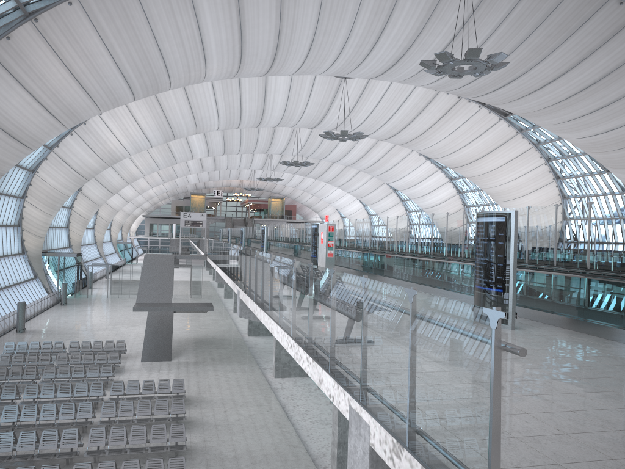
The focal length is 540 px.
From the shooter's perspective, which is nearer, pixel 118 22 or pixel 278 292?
pixel 278 292

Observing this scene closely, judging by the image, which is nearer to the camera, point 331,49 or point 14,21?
point 14,21

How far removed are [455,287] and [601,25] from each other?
946 inches

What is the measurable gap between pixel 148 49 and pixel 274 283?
855 inches

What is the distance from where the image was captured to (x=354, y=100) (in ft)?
154

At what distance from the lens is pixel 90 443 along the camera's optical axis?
1525 cm

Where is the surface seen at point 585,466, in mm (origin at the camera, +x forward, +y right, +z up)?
(3381, 1706, -1451)

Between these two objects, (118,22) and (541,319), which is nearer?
(541,319)

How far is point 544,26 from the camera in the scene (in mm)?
29248

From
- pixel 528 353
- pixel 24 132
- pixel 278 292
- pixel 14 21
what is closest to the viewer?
pixel 528 353

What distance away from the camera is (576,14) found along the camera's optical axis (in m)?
28.5

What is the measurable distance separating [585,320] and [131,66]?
2506 centimetres

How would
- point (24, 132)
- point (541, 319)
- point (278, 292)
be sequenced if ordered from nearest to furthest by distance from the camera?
point (278, 292), point (541, 319), point (24, 132)

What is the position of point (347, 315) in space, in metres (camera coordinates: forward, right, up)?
(4.92, 0.32, -0.73)

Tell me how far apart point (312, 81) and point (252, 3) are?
1841cm

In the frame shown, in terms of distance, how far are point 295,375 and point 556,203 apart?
128 feet

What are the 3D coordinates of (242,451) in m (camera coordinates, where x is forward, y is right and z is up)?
(15.82, -2.06, -6.34)

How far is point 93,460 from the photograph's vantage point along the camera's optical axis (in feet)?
49.0

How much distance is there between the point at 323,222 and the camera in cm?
3031

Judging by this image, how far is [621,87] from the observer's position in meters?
32.6

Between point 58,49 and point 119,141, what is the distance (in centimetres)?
2049

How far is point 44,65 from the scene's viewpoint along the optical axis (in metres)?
24.8

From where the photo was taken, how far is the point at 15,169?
3828 centimetres
